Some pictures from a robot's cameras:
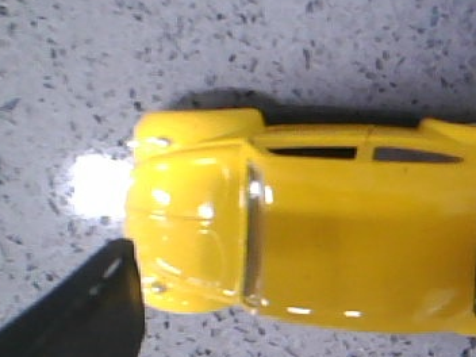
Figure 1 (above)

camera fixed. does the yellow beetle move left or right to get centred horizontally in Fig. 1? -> left
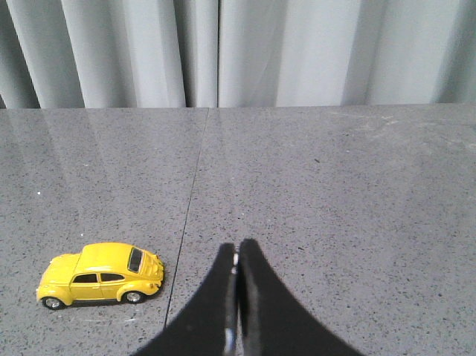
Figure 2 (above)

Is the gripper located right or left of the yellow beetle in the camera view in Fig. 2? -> right
